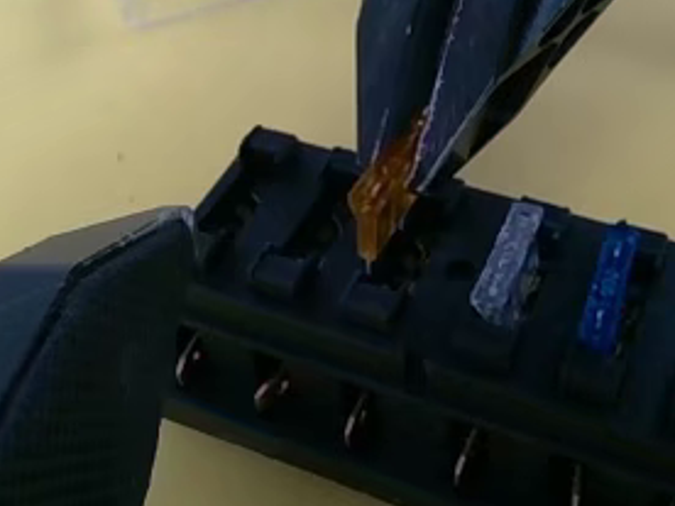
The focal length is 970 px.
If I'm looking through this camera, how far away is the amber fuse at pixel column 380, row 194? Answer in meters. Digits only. 0.127
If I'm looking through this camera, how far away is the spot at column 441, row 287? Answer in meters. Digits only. 0.141
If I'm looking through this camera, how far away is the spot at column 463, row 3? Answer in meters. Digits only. 0.116
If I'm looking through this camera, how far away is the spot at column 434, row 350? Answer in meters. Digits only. 0.136
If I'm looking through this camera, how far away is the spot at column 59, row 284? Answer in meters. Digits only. 0.076
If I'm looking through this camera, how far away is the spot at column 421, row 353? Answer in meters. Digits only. 0.136
